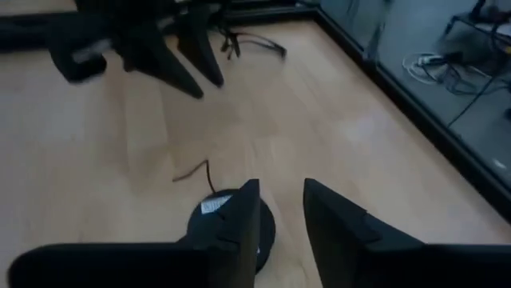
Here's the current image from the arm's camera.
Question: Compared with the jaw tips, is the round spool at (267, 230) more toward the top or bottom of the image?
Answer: bottom

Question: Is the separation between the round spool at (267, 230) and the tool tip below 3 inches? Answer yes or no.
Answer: no

